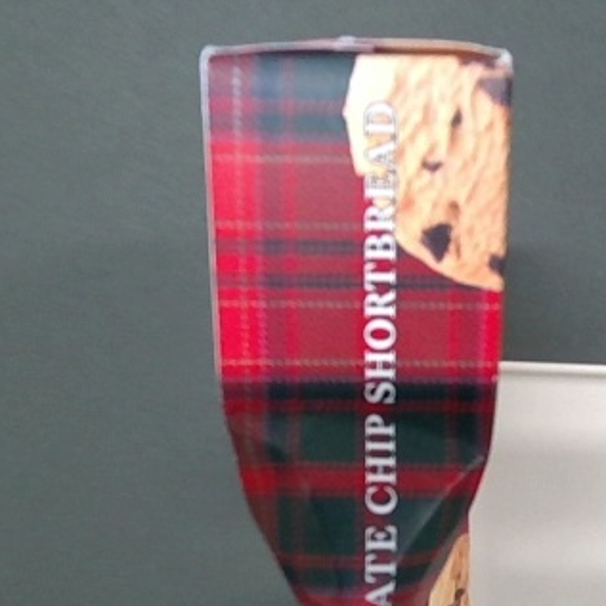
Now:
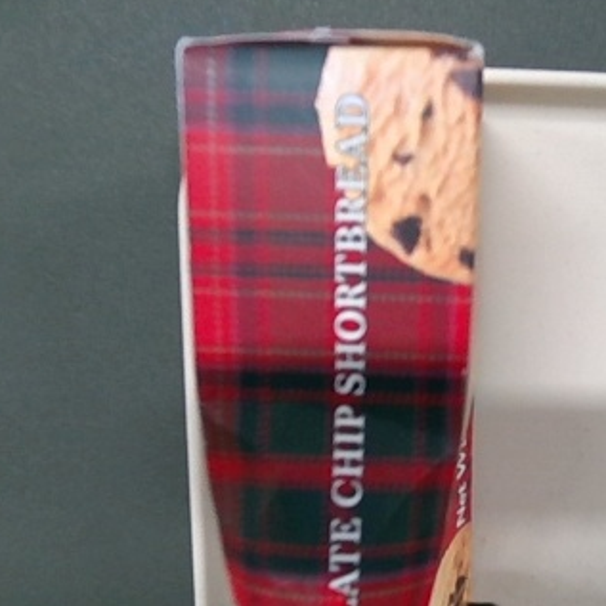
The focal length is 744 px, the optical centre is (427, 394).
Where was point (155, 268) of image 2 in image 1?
hidden
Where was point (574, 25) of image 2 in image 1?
[594, 327]
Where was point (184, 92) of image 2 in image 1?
moved
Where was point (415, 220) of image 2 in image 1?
moved
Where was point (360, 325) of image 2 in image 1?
moved
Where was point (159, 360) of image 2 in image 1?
hidden
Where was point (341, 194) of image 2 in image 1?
moved
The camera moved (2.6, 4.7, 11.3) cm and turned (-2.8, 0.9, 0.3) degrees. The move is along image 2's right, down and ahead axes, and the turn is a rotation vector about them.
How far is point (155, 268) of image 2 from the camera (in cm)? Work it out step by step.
In image 1: hidden, so can't triangulate
Depth ≈ 18.5 cm
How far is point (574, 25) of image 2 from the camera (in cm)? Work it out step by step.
In image 1: (594, 327)
Lens distortion: small
Corrected for the turn = (594, 327) rotated by (2.8, -0.9, -0.3) degrees = (582, 290)
Disparity in y = 290 − 25 = 265 px
Pixels from centre = 290 − 394 = -104 px
Depth = (focal length × move down − pixels from centre × move ahead) ÷ disparity = (744 × 4.7 − (-104) × 11.3) ÷ 265 = (3496.8 − (-1175.2)) ÷ 265 = 4672 ÷ 265 = 17.6 cm
